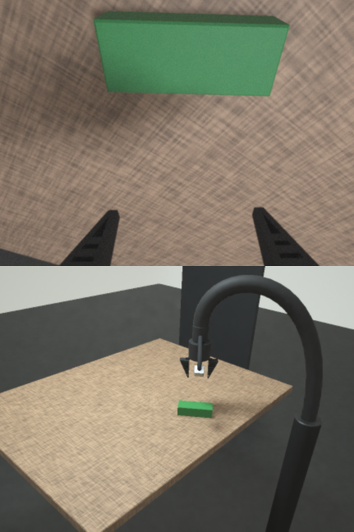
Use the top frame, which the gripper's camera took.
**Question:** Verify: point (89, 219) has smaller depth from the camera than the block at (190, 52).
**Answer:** No.

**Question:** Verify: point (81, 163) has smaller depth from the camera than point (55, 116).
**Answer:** No.

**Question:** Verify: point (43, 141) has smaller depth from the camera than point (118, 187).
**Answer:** Yes.

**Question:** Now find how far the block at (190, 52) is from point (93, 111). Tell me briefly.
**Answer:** Close to 11.7 cm.

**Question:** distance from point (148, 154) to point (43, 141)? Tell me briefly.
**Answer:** roughly 11.0 cm

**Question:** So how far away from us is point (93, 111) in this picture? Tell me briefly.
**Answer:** 21.3 cm.

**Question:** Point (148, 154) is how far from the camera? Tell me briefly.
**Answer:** Looks like 24.4 cm.

